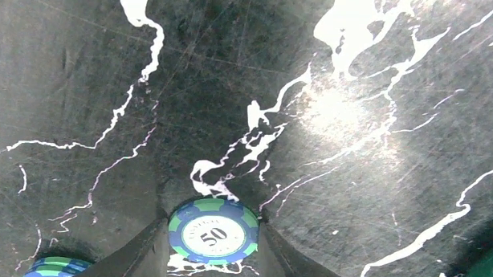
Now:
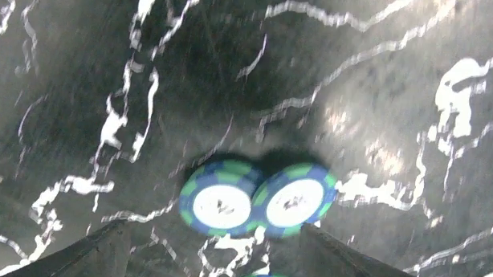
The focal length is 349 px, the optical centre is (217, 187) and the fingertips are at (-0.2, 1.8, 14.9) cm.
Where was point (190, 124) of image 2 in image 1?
[6, 232]
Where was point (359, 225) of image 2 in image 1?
out of view
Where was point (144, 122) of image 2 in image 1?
out of view
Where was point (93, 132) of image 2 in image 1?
out of view
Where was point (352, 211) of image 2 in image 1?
out of view
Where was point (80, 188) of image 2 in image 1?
out of view
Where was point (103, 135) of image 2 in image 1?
out of view
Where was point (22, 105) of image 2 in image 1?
out of view
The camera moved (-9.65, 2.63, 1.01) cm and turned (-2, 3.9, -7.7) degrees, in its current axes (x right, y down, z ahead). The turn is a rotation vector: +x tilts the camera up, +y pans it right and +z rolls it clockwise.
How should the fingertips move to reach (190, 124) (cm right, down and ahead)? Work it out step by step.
In image 1: (6, 232)
Lens distortion: small
With the camera's turn undone = (6, 232) rotated by (2, -3.9, 7.7) degrees = (-31, 190)
Disparity in x = -31 − 190 = -221 px
Pixels from centre = -31 − 217 = -248 px
Depth = (focal length × move right − pixels from centre × move ahead) / disparity = (349 × (-9.65) − (-248) × 1.01) / (-221) = (-3367.85 − (-250.48)) / (-221) = -3117.37 / (-221) = 14.1 cm
Right of the camera = (x − centre x) × depth / focal length = (190 − 217) × 14.1 / 349 = -1.1 cm
Down from the camera = (y − centre y) × depth / focal length = (124 − 187) × 14.1 / 349 = -2.5 cm
Offset = (right, down, depth) − fingertips = (-1.1, -2.5, 14.1) − (-0.2, 1.8, 14.9) = (-0.9, -4.3, -0.8) cm
Is that point where the fingertips would close? no
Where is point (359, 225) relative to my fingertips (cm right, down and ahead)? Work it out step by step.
In image 1: out of view, so can't triangulate
Depth by eye ≈ 17.3 cm
Right of the camera = (x − centre x) × depth / focal length = (359 − 217) × 17.3 / 349 = 7.0 cm
Down from the camera = (y − centre y) × depth / focal length = (225 − 187) × 17.3 / 349 = 1.9 cm
Offset = (right, down, depth) − fingertips = (7.0, 1.9, 17.3) − (-0.2, 1.8, 14.9) = (7.2, 0.1, 2.4) cm
Is that point where the fingertips would close? no
